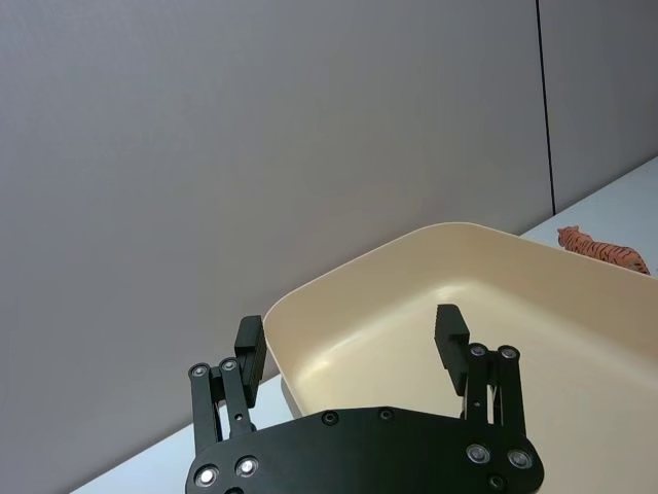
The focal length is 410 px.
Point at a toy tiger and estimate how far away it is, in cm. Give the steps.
Pixel: (574, 241)
Edge pixels: (558, 233), (643, 261)
Span in pixels = sqrt((643 - 558)**2 + (261 - 233)**2) = 89 px
Actual span ~ 8.3 cm
Distance = focal length * actual span / span in pixels = 410 * 8.3 / 89 = 38.2 cm
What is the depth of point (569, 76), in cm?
51.6
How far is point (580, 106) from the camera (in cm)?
54.3
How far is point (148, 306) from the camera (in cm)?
33.5
